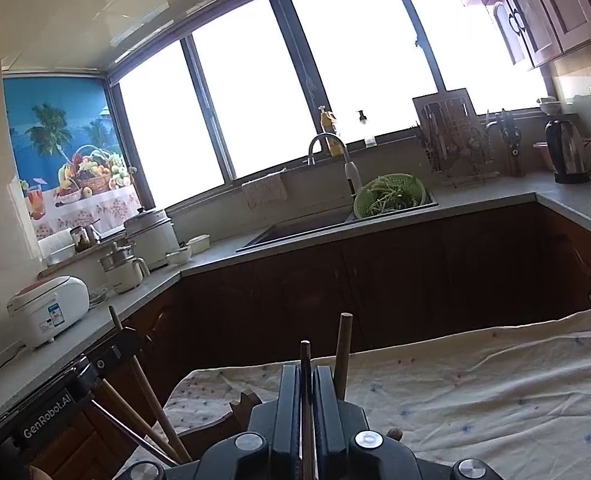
Question: Of the spot at pixel 61,297 and the spot at pixel 151,239, which one is farther from the camera? Tell me briefly.
Answer: The spot at pixel 151,239 sits farther back.

Question: how far is the spot at pixel 379,290 from the spot at pixel 61,297 in real life
Tell me briefly.
Answer: ~1.19 m

Question: Report the depth value at the spot at pixel 395,112. Tell me briefly.
Answer: Roughly 1.64 m.

Question: Give the depth of the spot at pixel 127,272 relative to the camera. Tell me briefly.
Answer: It's roughly 1.37 m from the lens.

Question: What's the camera depth reading for the spot at pixel 312,303? Tell me briefly.
Answer: Depth: 1.26 m.

Question: At what distance from the camera does the spot at pixel 85,63 appear? Tell me briefly.
Answer: I'd say 1.79 m.

